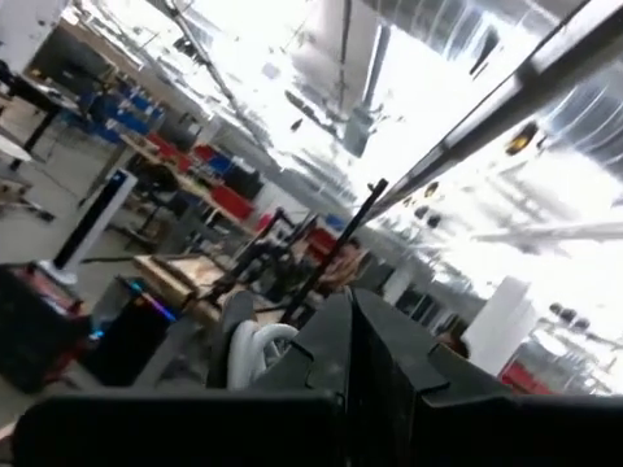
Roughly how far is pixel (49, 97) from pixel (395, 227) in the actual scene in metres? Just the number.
3.99
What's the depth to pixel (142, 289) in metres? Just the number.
2.39
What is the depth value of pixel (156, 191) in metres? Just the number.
5.13
